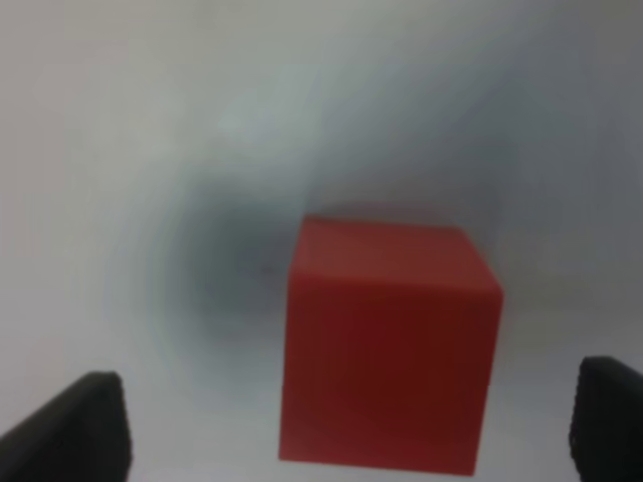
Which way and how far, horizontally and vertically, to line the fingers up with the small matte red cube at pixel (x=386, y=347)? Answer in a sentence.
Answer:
Along its own axes, the gripper should go toward the small matte red cube at pixel (x=386, y=347) by 1 cm right and 1 cm up.
